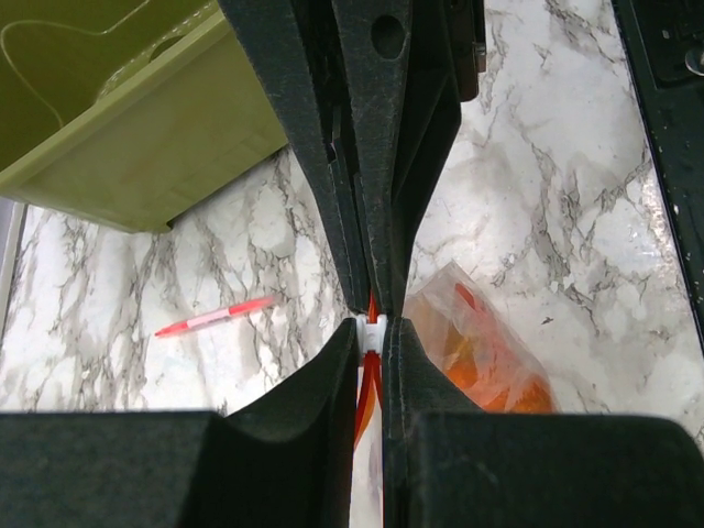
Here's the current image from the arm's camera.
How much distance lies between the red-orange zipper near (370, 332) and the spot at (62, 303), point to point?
21.5 inches
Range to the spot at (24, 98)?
20.8 inches
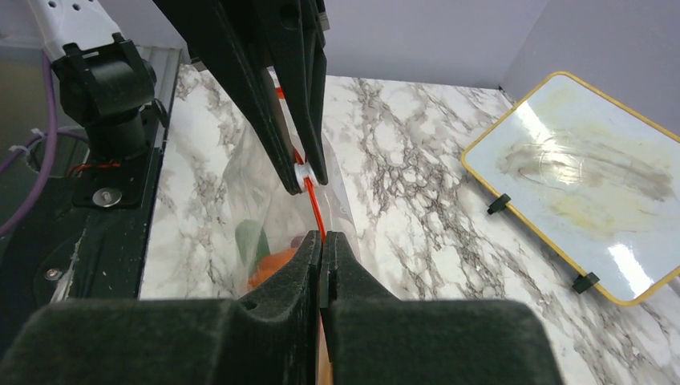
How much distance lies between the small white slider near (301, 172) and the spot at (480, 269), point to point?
14.3 inches
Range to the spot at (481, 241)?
19.2 inches
